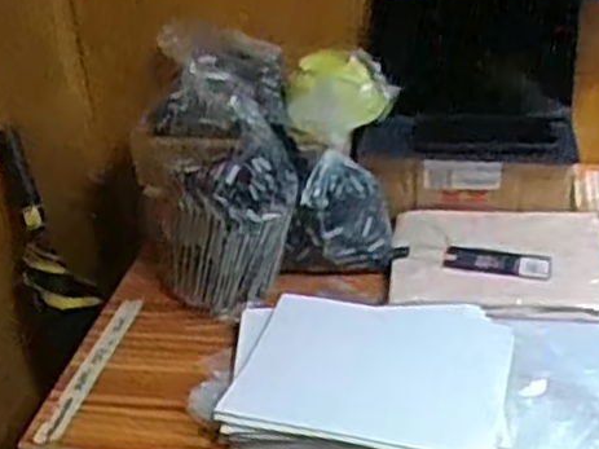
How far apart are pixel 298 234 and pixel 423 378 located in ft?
0.70

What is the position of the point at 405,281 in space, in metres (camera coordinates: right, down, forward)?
(0.123, 0.066, 1.051)

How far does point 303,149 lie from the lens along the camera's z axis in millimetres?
1093

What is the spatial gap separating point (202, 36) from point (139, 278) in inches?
12.14

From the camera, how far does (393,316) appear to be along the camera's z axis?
3.272ft

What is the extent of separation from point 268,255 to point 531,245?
31.7 cm

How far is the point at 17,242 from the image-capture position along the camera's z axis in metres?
1.25

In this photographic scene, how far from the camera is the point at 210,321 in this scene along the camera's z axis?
1.01m

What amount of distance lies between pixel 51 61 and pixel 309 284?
1.509 ft

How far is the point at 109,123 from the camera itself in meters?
1.21

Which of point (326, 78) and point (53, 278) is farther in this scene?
point (53, 278)

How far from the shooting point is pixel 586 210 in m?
1.20

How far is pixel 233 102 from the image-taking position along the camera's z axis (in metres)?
1.00

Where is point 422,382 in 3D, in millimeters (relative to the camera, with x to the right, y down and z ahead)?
(135, 173, 994)

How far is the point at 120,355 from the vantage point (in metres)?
0.97

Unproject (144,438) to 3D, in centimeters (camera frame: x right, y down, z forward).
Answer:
(-14.8, 20.4, 86.9)

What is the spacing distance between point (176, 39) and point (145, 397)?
1.521 feet

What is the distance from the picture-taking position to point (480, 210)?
3.825 feet

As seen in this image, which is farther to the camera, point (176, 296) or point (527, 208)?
point (527, 208)

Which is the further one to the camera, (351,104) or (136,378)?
(351,104)

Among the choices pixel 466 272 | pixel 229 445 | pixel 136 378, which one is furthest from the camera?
pixel 466 272

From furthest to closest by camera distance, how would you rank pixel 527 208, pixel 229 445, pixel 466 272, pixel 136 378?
pixel 527 208 > pixel 466 272 > pixel 136 378 > pixel 229 445

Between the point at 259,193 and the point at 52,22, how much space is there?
38.7 cm
